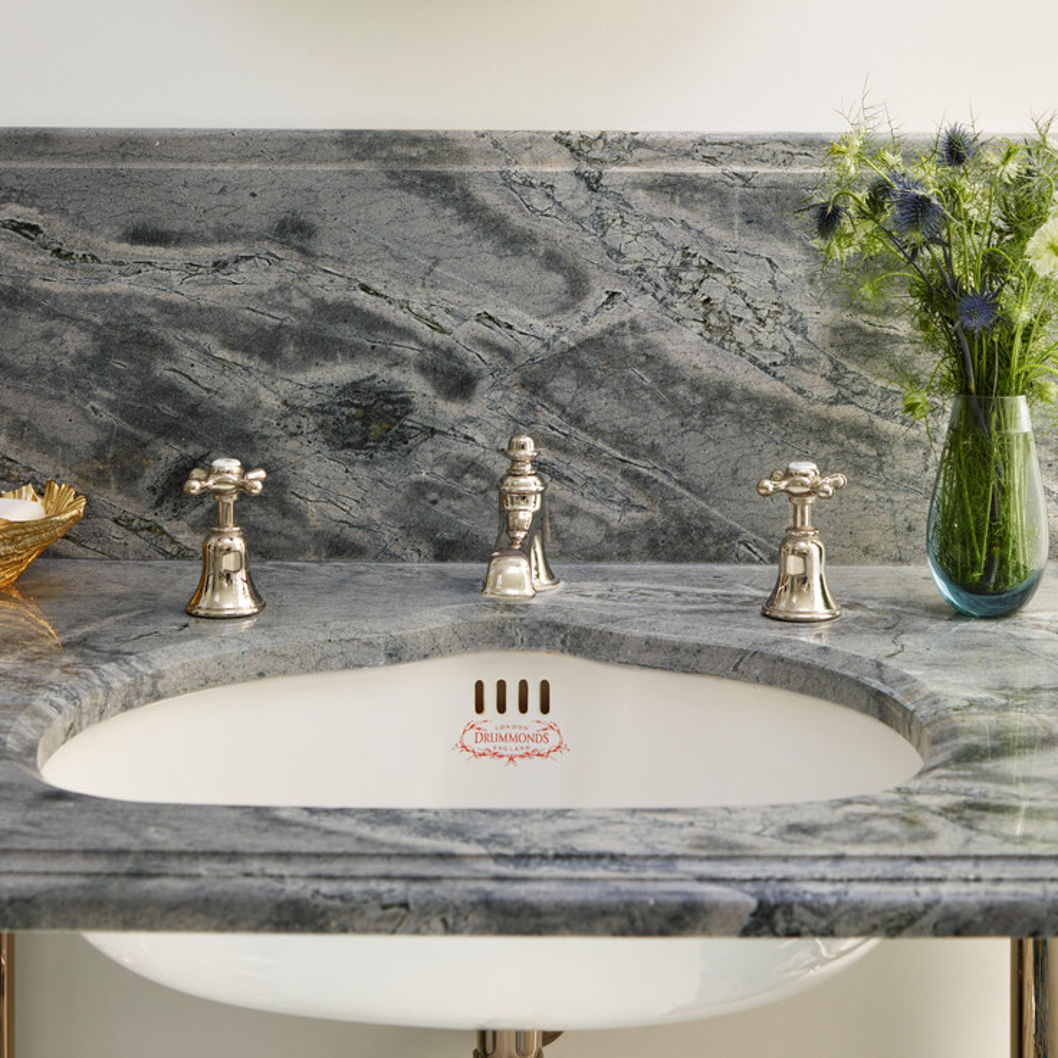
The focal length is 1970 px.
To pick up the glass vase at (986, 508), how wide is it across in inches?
I'd put it at 2.6 inches.
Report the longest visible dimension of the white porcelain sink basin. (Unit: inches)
close to 19.8 inches
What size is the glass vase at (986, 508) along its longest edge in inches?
Around 4.9 inches long.
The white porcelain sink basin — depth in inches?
Somewhere near 46.5 inches.
